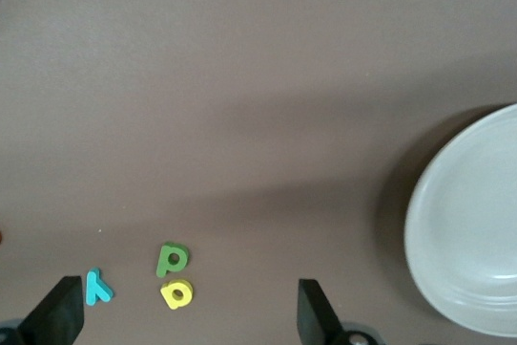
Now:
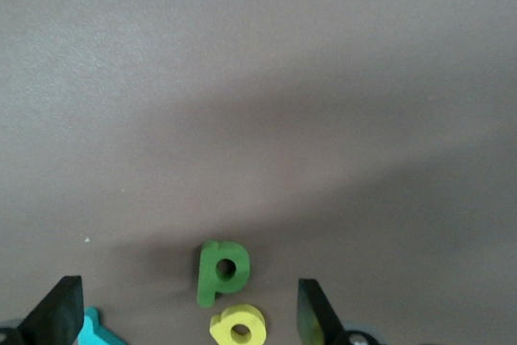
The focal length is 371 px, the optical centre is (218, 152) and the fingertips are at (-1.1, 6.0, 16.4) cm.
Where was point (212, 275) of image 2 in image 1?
[166, 261]
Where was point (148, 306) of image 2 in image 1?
[128, 271]
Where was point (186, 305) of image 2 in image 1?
[150, 274]
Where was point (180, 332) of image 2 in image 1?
[144, 288]
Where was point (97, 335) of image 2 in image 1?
[97, 283]
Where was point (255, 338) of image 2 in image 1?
[185, 298]
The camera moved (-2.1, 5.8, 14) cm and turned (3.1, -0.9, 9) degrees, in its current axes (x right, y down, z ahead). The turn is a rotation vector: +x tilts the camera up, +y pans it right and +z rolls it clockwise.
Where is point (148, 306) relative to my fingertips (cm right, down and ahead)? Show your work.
Same point in image 1: (128, 271)
Lens distortion: small
Without the rotation = (128, 271) rotated by (-3.1, 0.9, -9) degrees = (154, 306)
Parallax in x = 154 − 148 = 6 px, too small to triangulate
Depth by eye ≈ 19.0 cm
Right of the camera = (x − centre x) × depth / focal length = (148 − 218) × 19.0 / 371 = -3.6 cm
Down from the camera = (y − centre y) × depth / focal length = (306 − 152) × 19.0 / 371 = 7.9 cm
Offset = (right, down, depth) − fingertips = (-3.6, 7.9, 19.0) − (-1.1, 6.0, 16.4) = (-2.5, 1.9, 2.6) cm
Between the fingers? no
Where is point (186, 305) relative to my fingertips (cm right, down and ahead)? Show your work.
Same point in image 1: (150, 274)
Lens distortion: small
Without the rotation = (150, 274) rotated by (-3.1, 0.9, -9) degrees = (177, 305)
Parallax in x = 177 − 186 = -9 px, too small to triangulate
Depth by eye ≈ 18.9 cm
Right of the camera = (x − centre x) × depth / focal length = (186 − 218) × 18.9 / 371 = -1.6 cm
Down from the camera = (y − centre y) × depth / focal length = (305 − 152) × 18.9 / 371 = 7.8 cm
Offset = (right, down, depth) − fingertips = (-1.6, 7.8, 18.9) − (-1.1, 6.0, 16.4) = (-0.5, 1.8, 2.5) cm
Between the fingers? no
